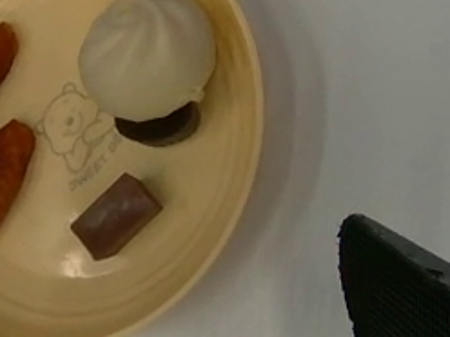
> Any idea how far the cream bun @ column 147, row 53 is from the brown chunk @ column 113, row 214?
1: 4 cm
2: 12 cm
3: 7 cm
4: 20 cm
3
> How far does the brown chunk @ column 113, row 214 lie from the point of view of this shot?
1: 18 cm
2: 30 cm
2
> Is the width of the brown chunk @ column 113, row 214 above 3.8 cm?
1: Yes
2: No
2
